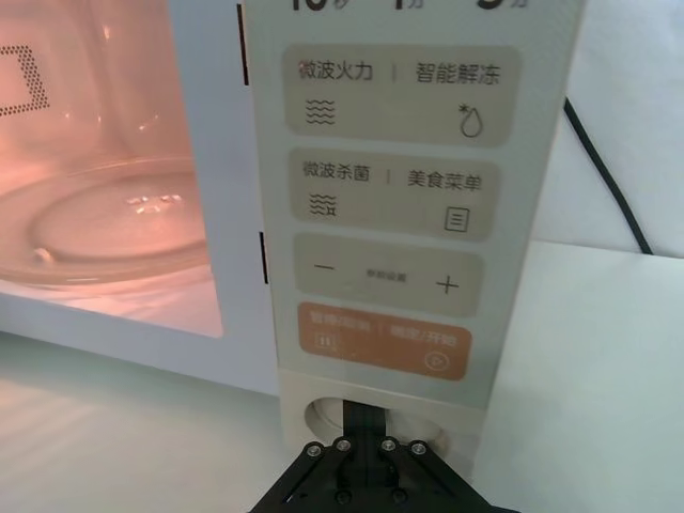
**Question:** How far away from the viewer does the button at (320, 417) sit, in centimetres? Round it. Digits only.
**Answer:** 18

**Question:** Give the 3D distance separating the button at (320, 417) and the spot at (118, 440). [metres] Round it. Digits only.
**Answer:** 0.11

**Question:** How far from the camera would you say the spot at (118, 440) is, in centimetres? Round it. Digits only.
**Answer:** 21

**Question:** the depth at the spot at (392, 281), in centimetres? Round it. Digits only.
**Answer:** 13

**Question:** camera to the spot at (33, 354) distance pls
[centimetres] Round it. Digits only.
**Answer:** 27

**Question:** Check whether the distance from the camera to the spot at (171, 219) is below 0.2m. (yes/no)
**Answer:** no

